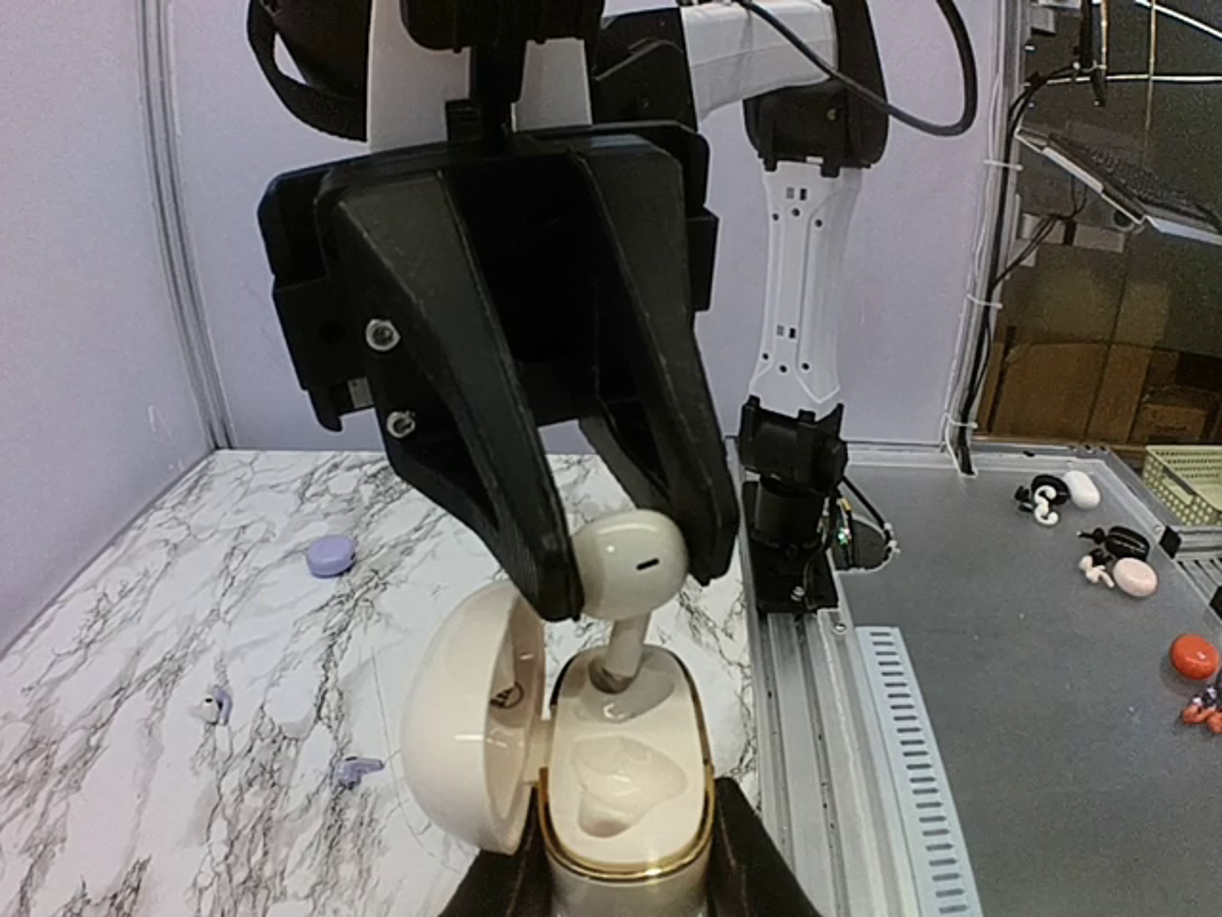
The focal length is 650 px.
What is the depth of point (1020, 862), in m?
0.29
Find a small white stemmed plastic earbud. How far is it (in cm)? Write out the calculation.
Position in the image: (631, 553)
Edges: (585, 607), (674, 594)
Size in pixels = sqrt((674 - 585)^2 + (607 - 594)^2) = 90 px
Real size: about 1.2 cm
Depth = focal length * real size / size in pixels = 650 * 1.2 / 90 = 8.7 cm
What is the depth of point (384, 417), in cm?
12.9
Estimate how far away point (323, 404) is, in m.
0.14
